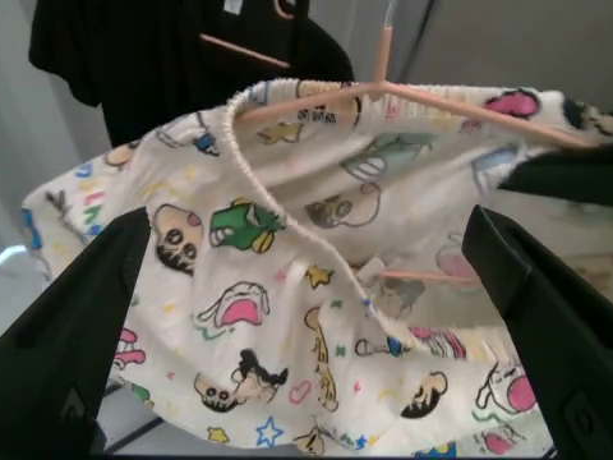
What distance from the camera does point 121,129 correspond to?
0.637 m

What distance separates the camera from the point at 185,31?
0.549 m

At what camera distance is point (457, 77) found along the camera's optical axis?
151.5 centimetres

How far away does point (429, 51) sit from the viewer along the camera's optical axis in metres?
1.586

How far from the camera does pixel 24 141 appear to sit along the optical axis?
105.4 cm

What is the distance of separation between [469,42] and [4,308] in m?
1.711

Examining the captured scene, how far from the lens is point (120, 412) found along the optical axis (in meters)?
1.025

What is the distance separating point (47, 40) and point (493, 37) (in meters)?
1.301

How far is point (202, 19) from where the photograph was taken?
1.776ft

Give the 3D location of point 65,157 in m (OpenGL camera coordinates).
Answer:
(-0.701, 0.210, -1.148)

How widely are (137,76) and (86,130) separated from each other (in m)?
0.667

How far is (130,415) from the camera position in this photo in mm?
1023

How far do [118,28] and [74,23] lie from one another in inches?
2.56

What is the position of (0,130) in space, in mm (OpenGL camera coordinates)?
(-787, 256, -998)

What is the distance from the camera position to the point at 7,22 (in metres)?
0.856

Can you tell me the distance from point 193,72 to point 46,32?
0.227 metres

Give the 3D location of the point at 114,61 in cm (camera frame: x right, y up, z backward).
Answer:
(-28.0, 24.5, -58.0)

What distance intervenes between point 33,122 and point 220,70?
2.490 feet
